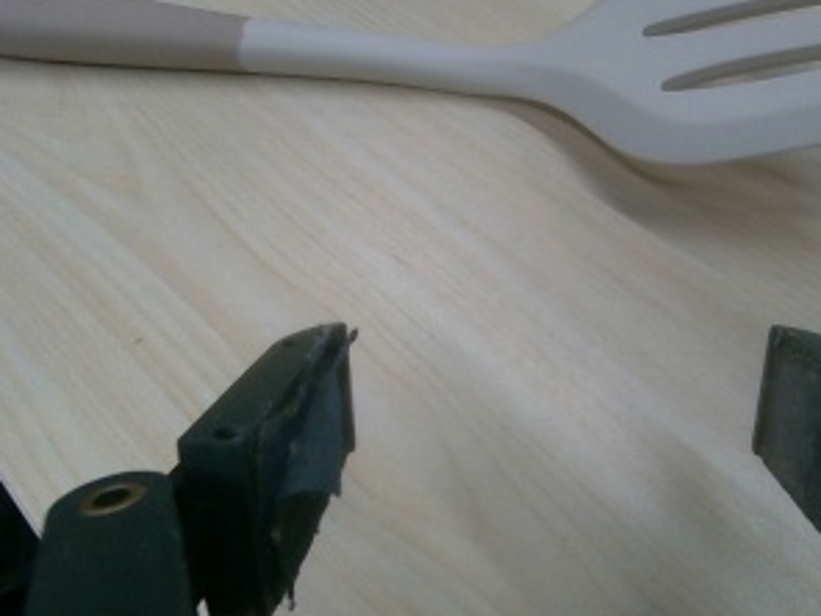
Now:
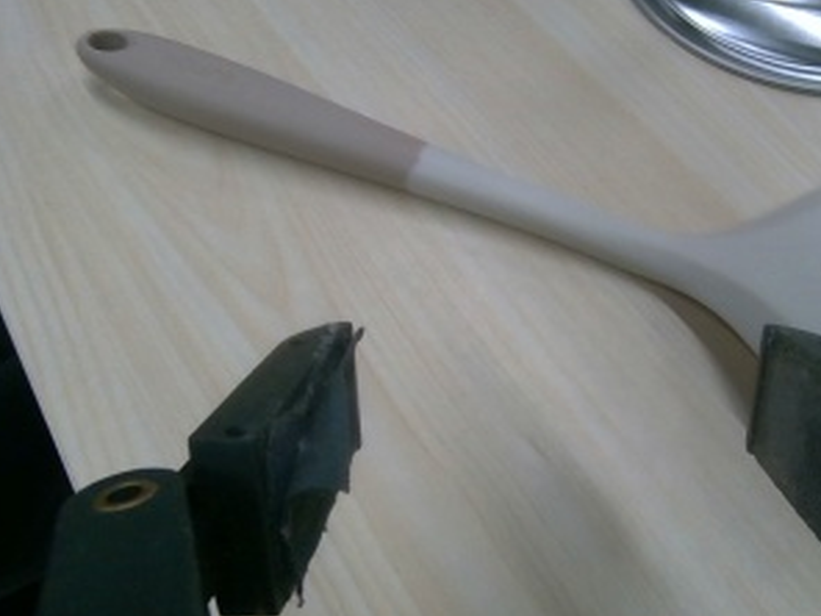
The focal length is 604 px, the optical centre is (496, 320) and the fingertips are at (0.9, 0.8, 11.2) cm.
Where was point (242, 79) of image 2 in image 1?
out of view
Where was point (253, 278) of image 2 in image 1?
[105, 176]
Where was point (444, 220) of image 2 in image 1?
[285, 88]
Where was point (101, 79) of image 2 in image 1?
out of view
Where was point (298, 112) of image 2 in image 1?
[120, 16]
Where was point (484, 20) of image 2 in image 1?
out of view
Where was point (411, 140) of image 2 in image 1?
[232, 17]
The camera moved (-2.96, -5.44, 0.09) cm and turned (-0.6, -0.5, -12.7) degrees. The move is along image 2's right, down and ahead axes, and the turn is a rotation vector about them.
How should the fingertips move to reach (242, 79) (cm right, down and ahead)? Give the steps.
In image 1: out of view, so can't triangulate
Depth by eye ≈ 18.4 cm
Right of the camera = (x − centre x) × depth / focal length = (242 − 496) × 18.4 / 604 = -7.7 cm
Down from the camera = (y − centre y) × depth / focal length = (79 − 320) × 18.4 / 604 = -7.3 cm
From the fingertips = (right, down, depth) − fingertips = (-7.7, -7.3, 18.4) − (0.9, 0.8, 11.2) = (-8.6, -8.1, 7.2) cm
Would closing now pinch that exact spot? no
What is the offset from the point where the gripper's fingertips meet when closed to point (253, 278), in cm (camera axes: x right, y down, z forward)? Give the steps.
In image 1: (105, 176)
Lens distortion: small
Without the rotation = (105, 176) rotated by (0.6, 0.5, 12.7) degrees = (153, 88)
Shift in y = 88 − 278 = -190 px
Pixels from centre = 88 − 320 = -232 px
Depth = (focal length × move down − pixels from centre × move ahead) / shift = (604 × (-5.44) − (-232) × 0.09) / (-190) = (-3285.76 − (-20.88)) / (-190) = -3264.88 / (-190) = 17.2 cm
Right of the camera = (x − centre x) × depth / focal length = (253 − 496) × 17.2 / 604 = -6.9 cm
Down from the camera = (y − centre y) × depth / focal length = (278 − 320) × 17.2 / 604 = -1.2 cm
From the fingertips = (right, down, depth) − fingertips = (-6.9, -1.2, 17.2) − (0.9, 0.8, 11.2) = (-7.8, -2.0, 6.0) cm
Would closing now pinch that exact spot? no
